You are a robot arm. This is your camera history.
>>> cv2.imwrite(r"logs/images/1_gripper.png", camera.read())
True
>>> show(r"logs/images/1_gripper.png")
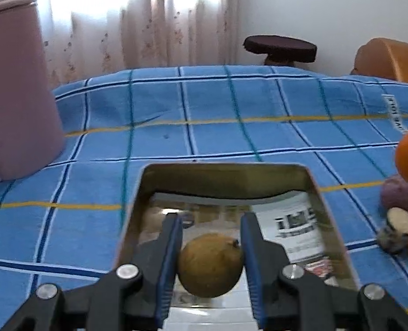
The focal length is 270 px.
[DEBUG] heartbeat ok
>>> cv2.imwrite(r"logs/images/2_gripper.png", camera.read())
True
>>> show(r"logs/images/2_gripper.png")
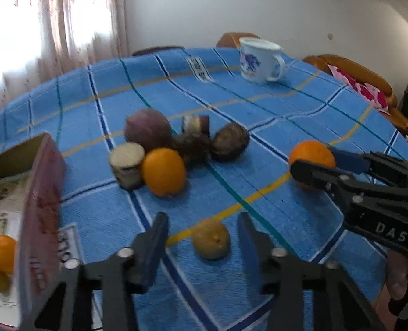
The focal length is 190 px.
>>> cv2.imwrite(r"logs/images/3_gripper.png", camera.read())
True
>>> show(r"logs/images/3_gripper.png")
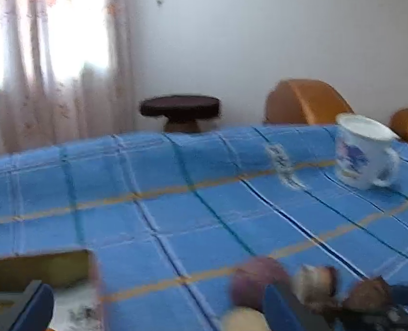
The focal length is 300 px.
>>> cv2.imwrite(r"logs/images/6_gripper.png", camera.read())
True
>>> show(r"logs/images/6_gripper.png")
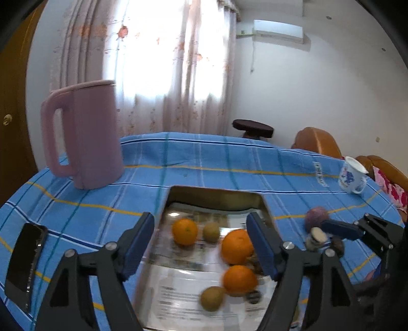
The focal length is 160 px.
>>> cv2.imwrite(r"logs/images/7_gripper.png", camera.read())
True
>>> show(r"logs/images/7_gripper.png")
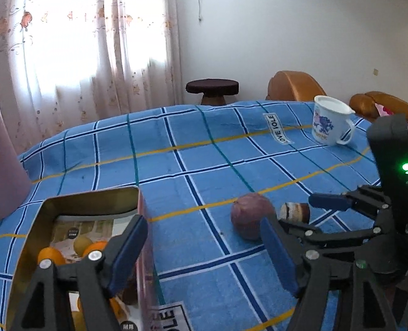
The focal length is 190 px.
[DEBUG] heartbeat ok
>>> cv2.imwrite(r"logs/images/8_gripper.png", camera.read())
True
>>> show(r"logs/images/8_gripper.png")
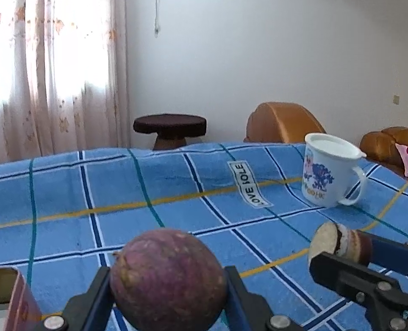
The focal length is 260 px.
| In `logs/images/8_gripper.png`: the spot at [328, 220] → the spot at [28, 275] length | 38.1 cm |
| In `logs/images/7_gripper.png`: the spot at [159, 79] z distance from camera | 186.4 cm |
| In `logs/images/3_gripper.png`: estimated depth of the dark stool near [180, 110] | 202.7 cm |
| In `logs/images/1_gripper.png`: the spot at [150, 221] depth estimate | 23.4 cm |
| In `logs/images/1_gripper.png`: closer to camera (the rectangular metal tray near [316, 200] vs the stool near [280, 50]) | the rectangular metal tray |
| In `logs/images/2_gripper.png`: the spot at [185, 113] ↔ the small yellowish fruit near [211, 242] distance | 19.7 cm |
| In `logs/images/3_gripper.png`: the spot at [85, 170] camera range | 36.6 cm |
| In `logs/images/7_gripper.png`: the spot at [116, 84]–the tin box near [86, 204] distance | 130.0 cm |
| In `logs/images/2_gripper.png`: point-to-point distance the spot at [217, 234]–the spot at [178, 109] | 20.7 cm |
